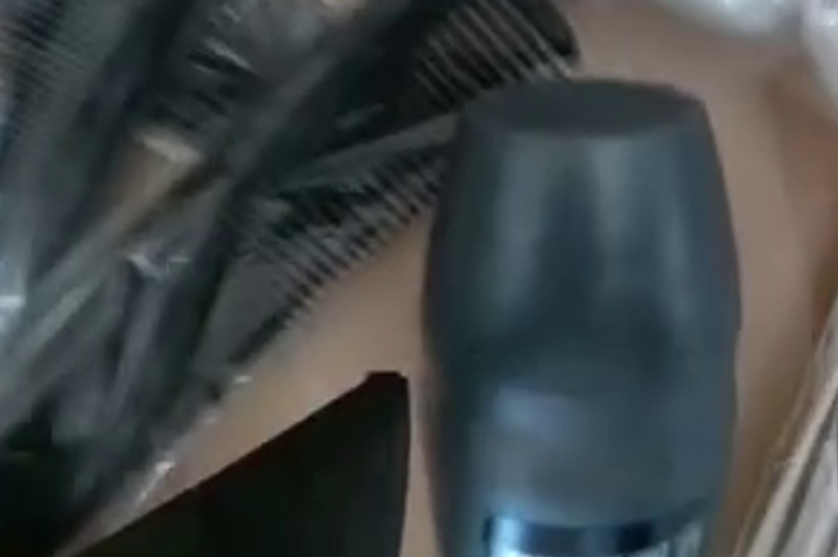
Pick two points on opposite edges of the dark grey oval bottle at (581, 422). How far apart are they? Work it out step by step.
True span ≈ 4.0 cm
Endpoints: (429, 422), (733, 422)
Span in pixels = 733 - 429 = 304 px
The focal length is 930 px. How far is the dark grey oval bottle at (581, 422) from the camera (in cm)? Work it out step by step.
Depth = focal length * true span / span in pixels = 930 * 4.0 / 304 = 12.2 cm
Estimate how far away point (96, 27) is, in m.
0.14
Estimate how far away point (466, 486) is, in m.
0.12
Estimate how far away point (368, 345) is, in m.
0.15
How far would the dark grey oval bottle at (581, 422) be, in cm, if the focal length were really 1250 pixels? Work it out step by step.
Depth = focal length * true span / span in pixels = 1250 * 4.0 / 304 = 16.4 cm
